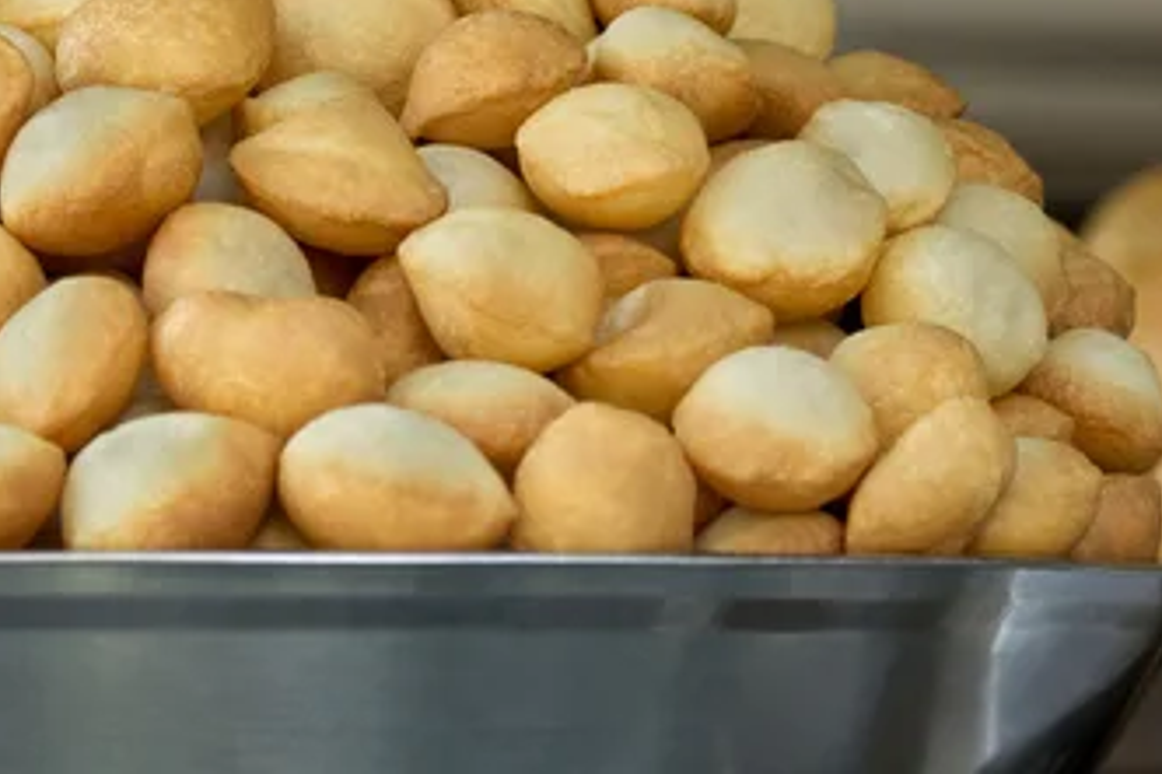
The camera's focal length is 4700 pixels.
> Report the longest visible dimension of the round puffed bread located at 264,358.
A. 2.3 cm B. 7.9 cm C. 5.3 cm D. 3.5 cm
C
